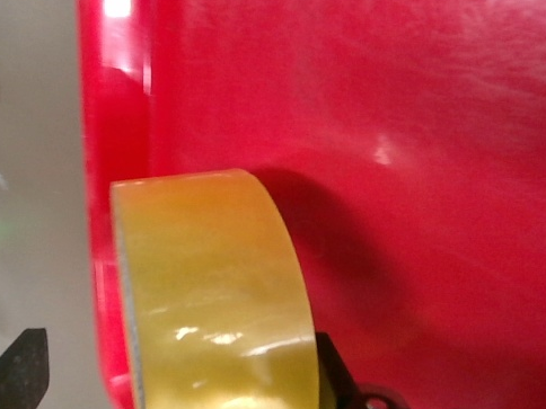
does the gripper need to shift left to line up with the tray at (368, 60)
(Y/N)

N

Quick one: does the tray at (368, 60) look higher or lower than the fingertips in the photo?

higher

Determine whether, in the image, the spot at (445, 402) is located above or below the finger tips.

below

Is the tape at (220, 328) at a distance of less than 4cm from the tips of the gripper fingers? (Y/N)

N

